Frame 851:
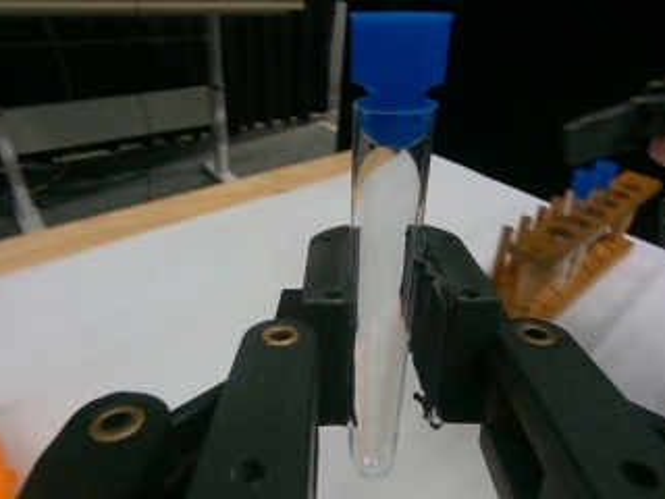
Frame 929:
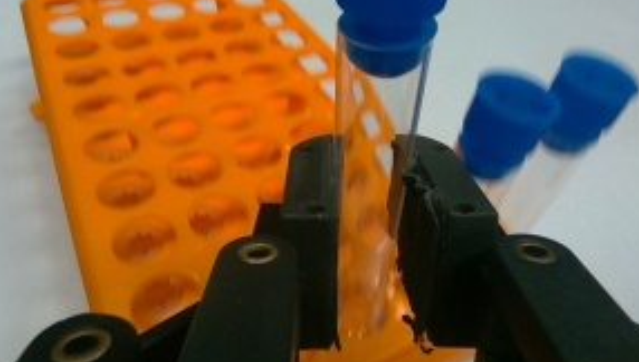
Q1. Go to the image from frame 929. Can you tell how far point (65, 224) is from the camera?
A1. about 205 mm

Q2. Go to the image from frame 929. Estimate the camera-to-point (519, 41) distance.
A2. about 351 mm

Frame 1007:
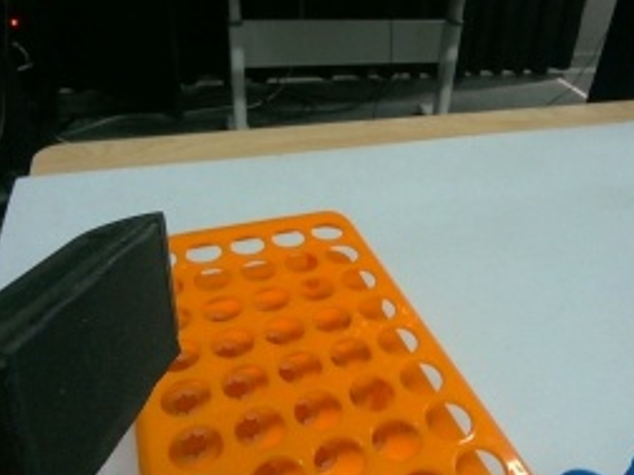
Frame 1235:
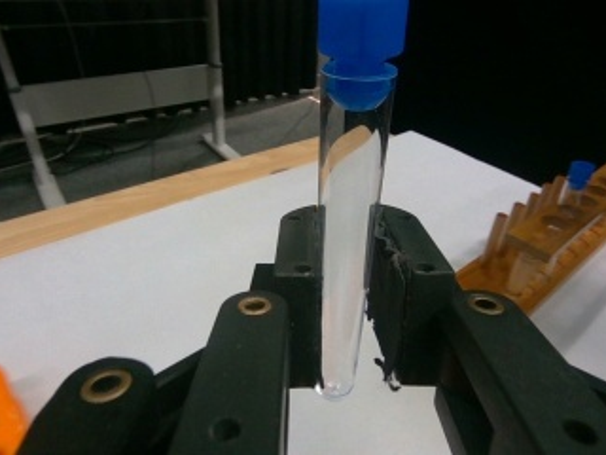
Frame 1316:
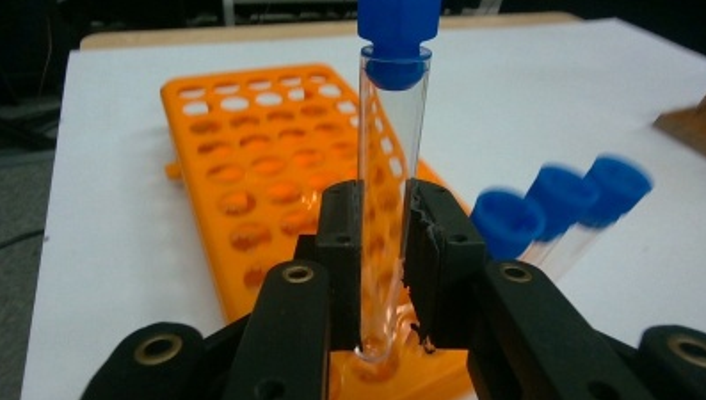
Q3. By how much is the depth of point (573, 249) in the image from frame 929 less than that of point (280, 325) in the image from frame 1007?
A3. 34 mm

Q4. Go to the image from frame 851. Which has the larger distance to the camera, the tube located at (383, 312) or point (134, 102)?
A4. point (134, 102)

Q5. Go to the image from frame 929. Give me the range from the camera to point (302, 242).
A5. about 76 mm

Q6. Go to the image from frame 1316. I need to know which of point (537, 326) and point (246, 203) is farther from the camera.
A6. point (246, 203)

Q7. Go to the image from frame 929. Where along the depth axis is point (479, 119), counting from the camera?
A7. about 98 mm

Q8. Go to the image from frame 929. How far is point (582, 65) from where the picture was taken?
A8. about 103 mm

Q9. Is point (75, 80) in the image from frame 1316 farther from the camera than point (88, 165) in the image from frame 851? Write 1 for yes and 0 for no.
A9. 0

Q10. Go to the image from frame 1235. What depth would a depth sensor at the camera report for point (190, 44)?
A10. about 2017 mm

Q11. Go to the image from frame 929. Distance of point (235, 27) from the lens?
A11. about 241 mm

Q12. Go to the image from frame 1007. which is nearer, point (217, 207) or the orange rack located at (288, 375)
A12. the orange rack located at (288, 375)

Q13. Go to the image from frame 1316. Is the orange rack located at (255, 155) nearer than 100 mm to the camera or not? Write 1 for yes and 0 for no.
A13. 0

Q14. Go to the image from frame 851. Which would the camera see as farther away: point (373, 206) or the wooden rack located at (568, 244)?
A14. the wooden rack located at (568, 244)

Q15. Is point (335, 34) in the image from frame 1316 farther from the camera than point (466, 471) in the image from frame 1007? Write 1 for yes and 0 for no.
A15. 1

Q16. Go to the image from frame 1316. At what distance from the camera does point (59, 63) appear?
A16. about 1222 mm

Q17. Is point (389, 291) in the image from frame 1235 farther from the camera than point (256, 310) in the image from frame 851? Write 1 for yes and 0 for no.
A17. 0

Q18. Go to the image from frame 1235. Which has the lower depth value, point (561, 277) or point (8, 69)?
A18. point (561, 277)

